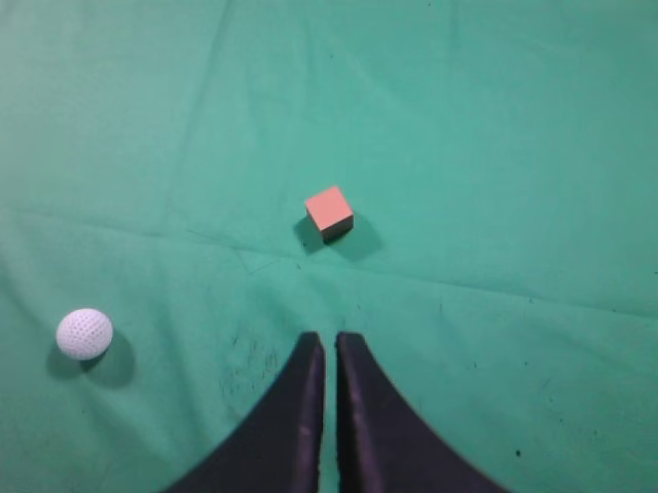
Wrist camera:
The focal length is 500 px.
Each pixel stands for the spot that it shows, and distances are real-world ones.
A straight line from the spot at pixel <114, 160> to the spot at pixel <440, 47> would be 335 millimeters long.
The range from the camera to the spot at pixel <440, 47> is 501 millimeters.
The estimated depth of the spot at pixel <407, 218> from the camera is 440 millimeters.
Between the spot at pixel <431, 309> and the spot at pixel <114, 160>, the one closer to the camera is the spot at pixel <431, 309>.
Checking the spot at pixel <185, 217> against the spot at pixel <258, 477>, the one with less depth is the spot at pixel <258, 477>.
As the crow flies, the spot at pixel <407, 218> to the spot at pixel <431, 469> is 379 millimeters.
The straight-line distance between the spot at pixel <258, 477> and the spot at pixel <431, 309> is 359 millimeters.
